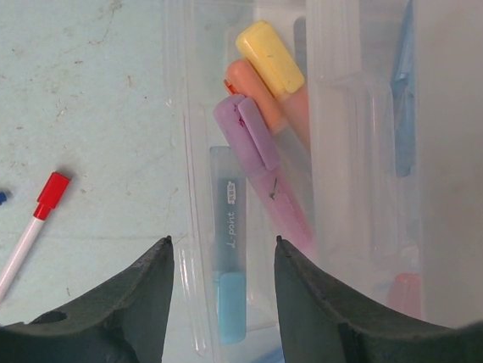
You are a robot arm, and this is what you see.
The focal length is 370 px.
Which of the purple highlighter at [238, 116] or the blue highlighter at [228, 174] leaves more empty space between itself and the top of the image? the blue highlighter
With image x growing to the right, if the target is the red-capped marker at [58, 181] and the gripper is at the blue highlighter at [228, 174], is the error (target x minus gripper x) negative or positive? negative
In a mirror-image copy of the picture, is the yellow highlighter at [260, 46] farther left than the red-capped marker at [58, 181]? yes
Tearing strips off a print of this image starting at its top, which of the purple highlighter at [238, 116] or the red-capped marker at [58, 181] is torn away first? the purple highlighter
